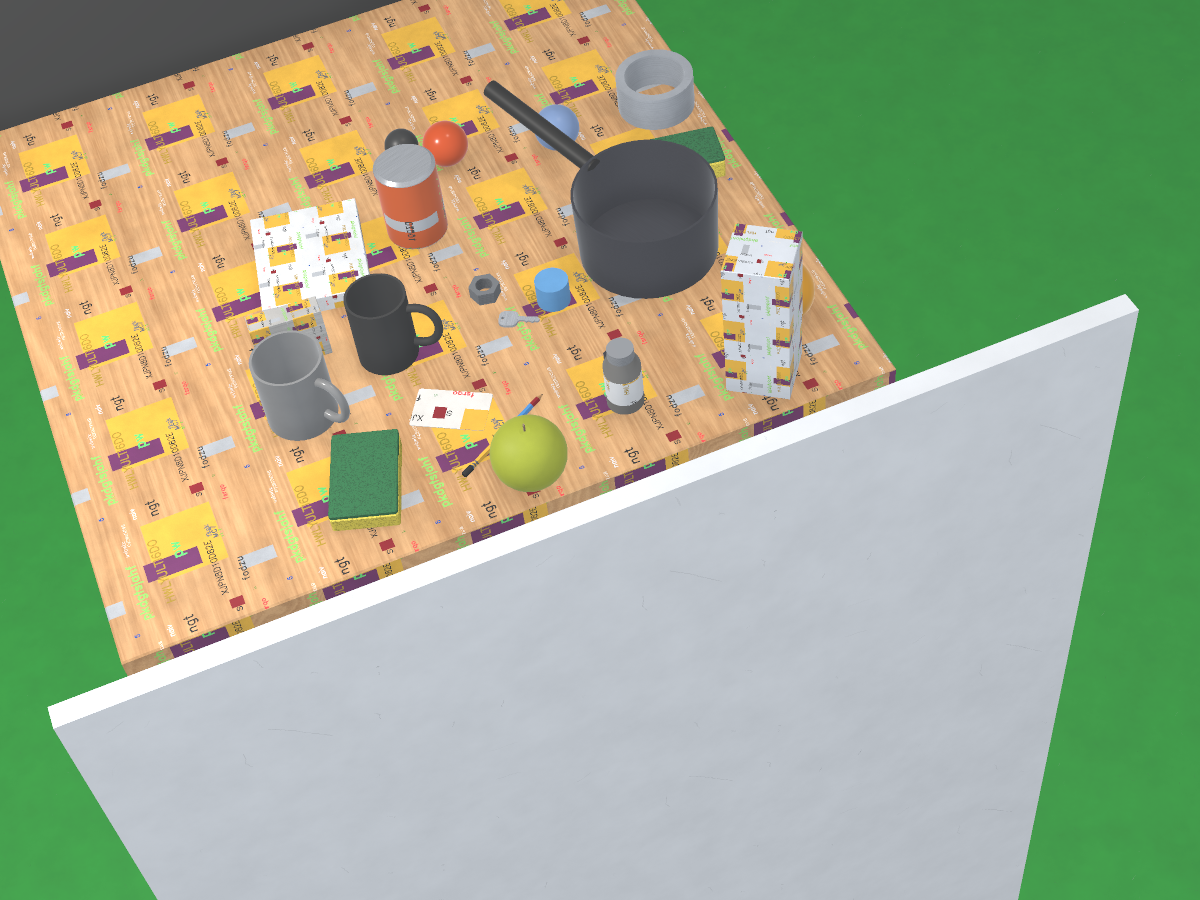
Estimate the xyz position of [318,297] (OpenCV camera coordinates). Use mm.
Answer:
(-329, -178, 2209)

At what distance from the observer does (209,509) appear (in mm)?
2055

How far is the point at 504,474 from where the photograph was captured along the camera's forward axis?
199.3 centimetres

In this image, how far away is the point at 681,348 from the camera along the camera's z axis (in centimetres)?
214.4

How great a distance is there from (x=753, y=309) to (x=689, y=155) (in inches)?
12.16

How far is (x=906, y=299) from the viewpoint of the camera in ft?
10.78

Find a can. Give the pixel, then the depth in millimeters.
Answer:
[410,196], 2206 millimeters

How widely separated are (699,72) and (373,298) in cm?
171.5

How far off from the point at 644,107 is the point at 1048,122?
1433 mm

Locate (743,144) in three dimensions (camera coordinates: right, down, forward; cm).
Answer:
(27.1, -57.7, 356.6)

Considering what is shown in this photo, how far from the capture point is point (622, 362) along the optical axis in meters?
2.03

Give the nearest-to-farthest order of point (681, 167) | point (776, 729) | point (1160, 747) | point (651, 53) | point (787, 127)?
point (776, 729)
point (681, 167)
point (651, 53)
point (1160, 747)
point (787, 127)

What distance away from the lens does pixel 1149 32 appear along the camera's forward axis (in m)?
3.67

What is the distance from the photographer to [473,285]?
2209 millimetres

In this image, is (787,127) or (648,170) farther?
(787,127)

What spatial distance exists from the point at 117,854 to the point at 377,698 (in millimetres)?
1389

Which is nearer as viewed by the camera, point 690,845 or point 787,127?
point 690,845

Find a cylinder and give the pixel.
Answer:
(552, 289)

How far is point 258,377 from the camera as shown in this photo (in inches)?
80.42
